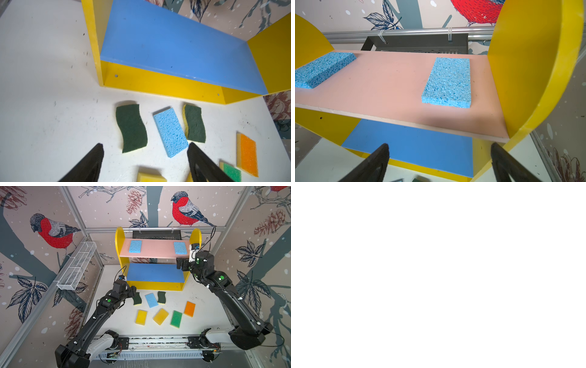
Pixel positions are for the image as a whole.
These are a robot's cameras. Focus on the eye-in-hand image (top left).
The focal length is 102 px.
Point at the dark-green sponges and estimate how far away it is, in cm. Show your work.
Location: (131, 127)
Edge pixels: (120, 129), (144, 125)
Apparent size = sqrt((144 - 120)**2 + (129 - 125)**2) = 24 px
Physical size ~ 6.7 cm
Depth = focal length * physical size / apparent size = 102 * 6.7 / 24 = 28.5 cm
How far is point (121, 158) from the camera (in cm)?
26.7
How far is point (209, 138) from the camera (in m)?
0.368
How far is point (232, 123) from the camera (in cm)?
42.4
